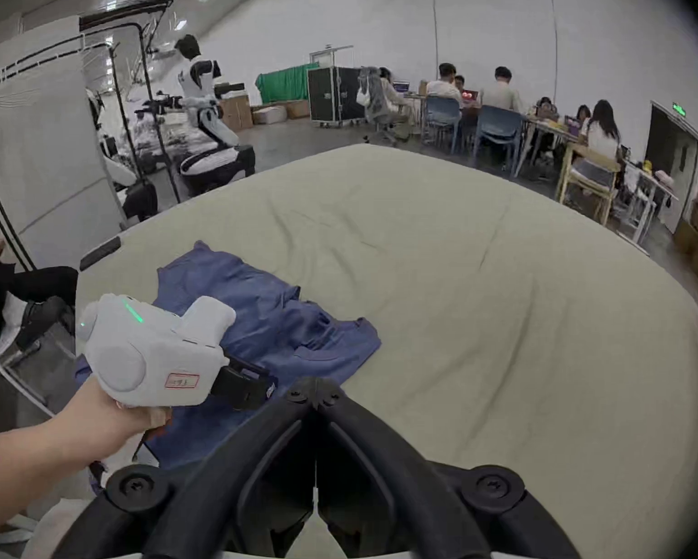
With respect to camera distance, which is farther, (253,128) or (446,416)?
(253,128)

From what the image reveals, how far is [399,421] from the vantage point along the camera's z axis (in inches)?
10.89

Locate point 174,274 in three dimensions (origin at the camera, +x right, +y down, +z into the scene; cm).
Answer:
(-37.3, -0.9, 47.1)

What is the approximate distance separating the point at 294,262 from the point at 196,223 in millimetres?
391

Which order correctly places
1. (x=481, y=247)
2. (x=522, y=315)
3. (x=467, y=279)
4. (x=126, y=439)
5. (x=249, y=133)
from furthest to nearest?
(x=249, y=133)
(x=481, y=247)
(x=467, y=279)
(x=522, y=315)
(x=126, y=439)

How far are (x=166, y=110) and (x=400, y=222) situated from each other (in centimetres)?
204.1

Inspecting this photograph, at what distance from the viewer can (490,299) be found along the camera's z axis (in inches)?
16.77

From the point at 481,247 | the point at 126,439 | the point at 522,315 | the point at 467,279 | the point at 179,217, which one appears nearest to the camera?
the point at 126,439

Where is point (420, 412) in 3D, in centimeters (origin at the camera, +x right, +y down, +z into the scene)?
(9.1, 16.1, 28.3)

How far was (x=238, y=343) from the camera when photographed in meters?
0.341

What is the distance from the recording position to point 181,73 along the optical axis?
141.2 centimetres

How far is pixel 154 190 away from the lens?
168.2cm

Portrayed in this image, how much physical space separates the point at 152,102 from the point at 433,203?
6.066ft

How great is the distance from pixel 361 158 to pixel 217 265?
33.92 inches

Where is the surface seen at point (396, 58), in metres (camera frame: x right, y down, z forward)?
(1.316, -5.187, 4.623)

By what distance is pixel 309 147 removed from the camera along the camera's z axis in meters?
3.494

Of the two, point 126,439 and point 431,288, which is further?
point 431,288

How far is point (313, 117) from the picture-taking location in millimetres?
4745

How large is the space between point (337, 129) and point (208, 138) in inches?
118.22

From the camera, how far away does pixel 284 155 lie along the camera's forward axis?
10.439 feet

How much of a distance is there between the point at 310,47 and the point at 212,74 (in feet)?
22.139

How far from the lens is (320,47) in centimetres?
548.7

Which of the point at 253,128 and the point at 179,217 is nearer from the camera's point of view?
the point at 179,217
